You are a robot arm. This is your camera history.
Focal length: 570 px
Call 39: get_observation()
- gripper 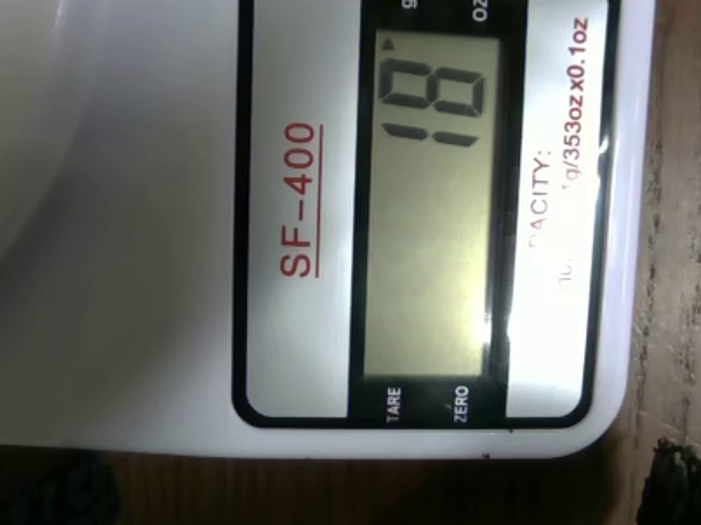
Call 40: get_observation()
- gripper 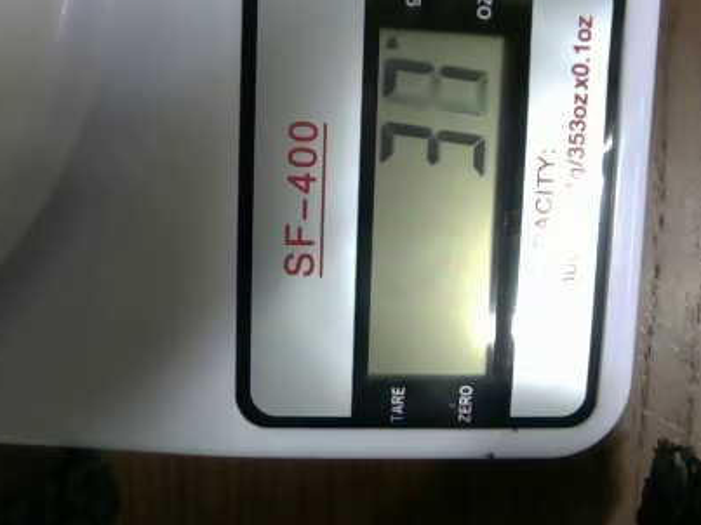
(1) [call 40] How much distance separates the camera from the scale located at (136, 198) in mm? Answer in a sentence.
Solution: From the lens, the scale located at (136, 198) is about 84 mm away.
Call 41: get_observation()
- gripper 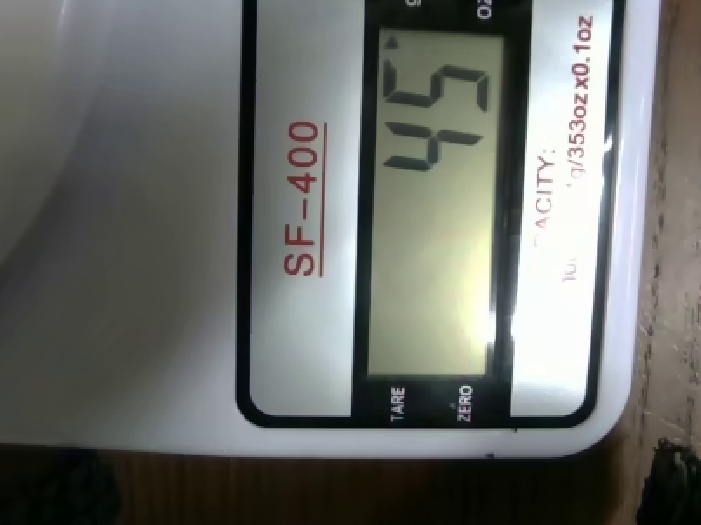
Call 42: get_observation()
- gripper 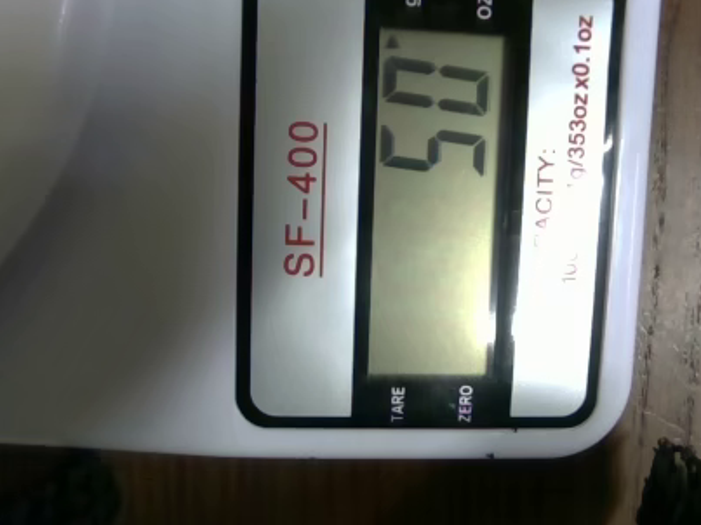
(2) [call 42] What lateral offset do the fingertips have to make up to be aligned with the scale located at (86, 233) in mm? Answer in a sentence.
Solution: The side offset from the fingertips to the scale located at (86, 233) works out to 44 mm left.
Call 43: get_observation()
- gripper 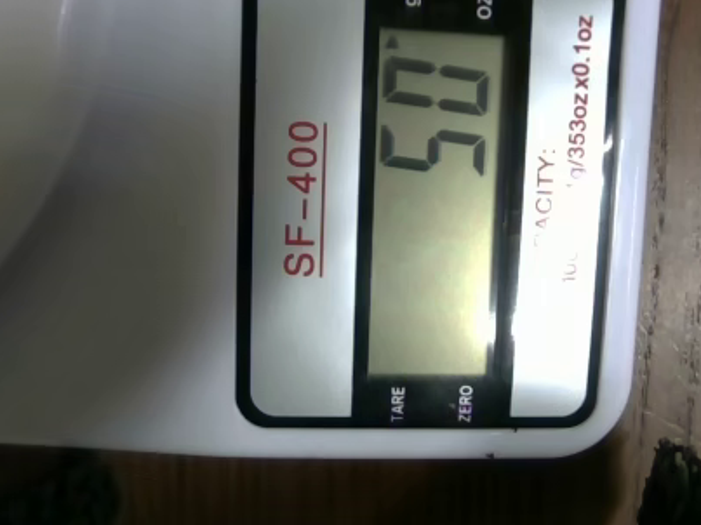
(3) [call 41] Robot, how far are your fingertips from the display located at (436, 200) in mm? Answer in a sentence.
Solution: From the fingertips, the distance to the display located at (436, 200) comes to 48 mm.
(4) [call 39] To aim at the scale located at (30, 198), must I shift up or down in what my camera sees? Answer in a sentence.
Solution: In my own camera frame, to point at the scale located at (30, 198) I have to go up.
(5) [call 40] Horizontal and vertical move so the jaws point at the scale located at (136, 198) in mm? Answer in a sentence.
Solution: Centering the claw on the scale located at (136, 198) means moving it 36 mm left and 47 mm up.
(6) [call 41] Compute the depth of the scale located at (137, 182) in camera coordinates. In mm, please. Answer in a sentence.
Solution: The estimated depth of the scale located at (137, 182) from the camera is 85 mm.
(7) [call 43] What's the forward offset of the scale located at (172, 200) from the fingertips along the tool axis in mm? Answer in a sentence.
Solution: In the gripper's forward direction, the gap from the tips to the scale located at (172, 200) measures 12 mm.
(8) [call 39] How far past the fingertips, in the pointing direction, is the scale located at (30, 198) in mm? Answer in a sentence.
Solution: Looking down the gripper's axis, the fingertips are behind the scale located at (30, 198) by 5 mm.
